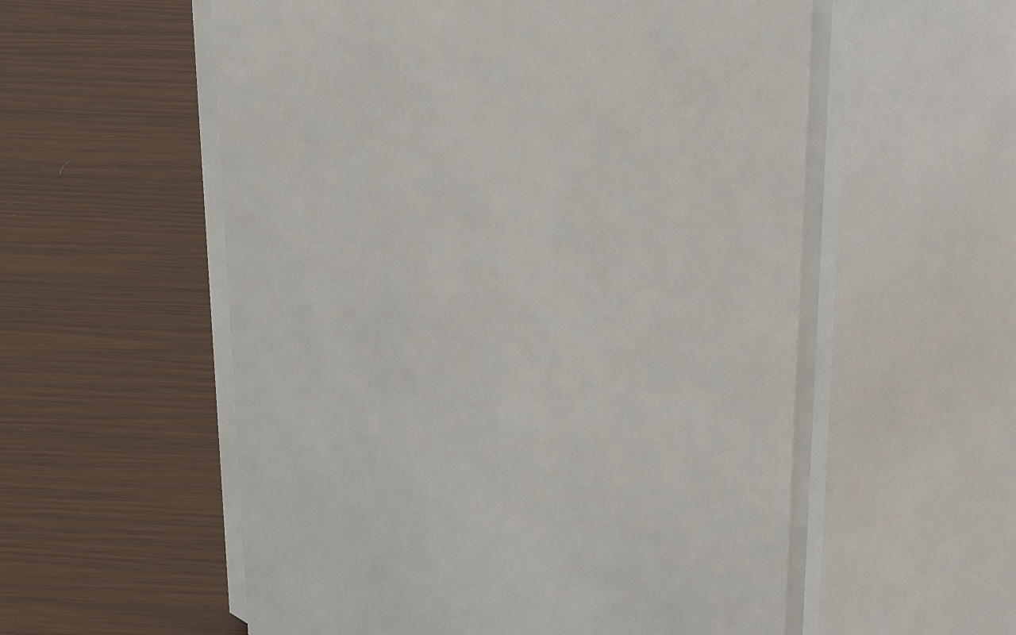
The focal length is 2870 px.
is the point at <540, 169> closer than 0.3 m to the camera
Nope.
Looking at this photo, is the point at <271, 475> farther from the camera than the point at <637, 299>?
Yep.
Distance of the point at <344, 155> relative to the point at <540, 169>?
0.056 m.
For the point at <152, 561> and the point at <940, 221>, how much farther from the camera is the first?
0.187 m.
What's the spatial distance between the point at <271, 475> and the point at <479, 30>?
0.137 m.
